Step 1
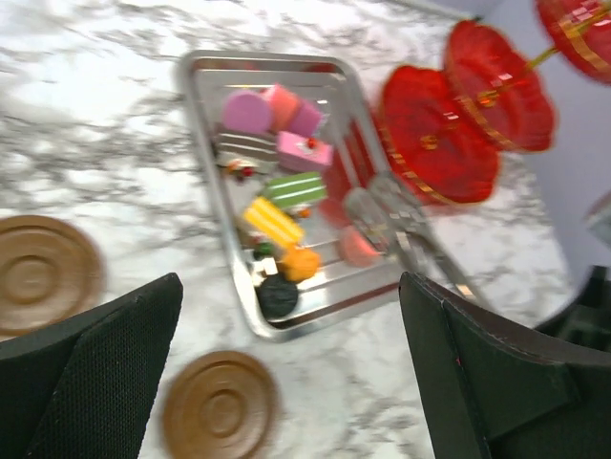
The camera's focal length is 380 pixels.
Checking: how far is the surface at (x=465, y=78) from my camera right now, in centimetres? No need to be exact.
about 47 cm
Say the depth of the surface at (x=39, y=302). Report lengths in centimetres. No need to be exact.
about 30 cm
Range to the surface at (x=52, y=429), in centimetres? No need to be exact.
about 7 cm
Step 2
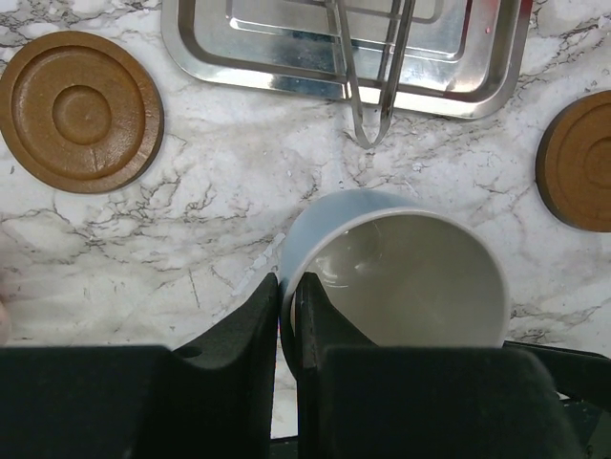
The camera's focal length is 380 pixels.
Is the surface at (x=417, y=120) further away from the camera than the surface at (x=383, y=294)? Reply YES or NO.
YES
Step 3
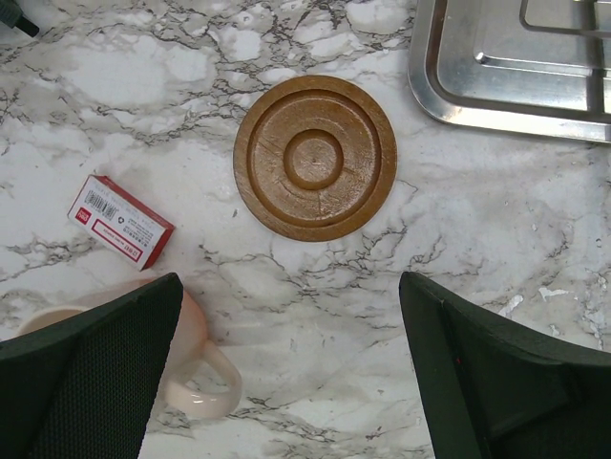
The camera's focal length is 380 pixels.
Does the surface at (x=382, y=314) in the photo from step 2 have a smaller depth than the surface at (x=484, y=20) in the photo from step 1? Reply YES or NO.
YES
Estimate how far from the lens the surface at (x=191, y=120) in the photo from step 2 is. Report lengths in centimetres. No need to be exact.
about 27 cm
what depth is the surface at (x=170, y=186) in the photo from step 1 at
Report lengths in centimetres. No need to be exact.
about 39 cm
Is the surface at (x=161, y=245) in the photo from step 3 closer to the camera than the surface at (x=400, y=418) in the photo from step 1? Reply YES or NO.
YES
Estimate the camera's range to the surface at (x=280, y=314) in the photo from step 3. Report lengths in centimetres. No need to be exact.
about 27 cm
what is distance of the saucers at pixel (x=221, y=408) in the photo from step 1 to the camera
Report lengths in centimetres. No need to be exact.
about 34 cm
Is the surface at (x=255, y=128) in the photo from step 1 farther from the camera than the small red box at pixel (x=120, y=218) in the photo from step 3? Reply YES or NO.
YES
